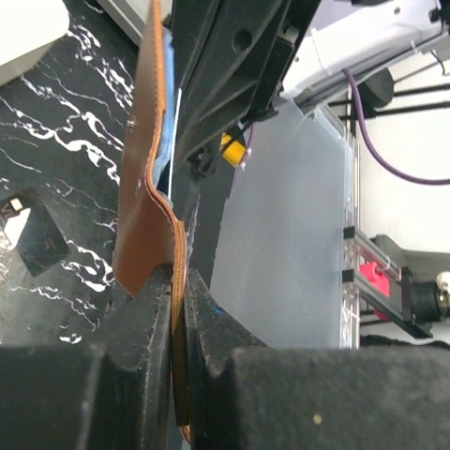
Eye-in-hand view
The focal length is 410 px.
How wide must the gripper open to fit around the thin credit card @ (34, 234), in millimetres? Number only.
=> 52
Give the depth of the thin credit card @ (34, 234) relative to the camera. Report lengths in millimetres. Number only.
=> 426
Compute the real length of the thin credit card @ (34, 234). Report lengths in millimetres. Number only.
=> 84
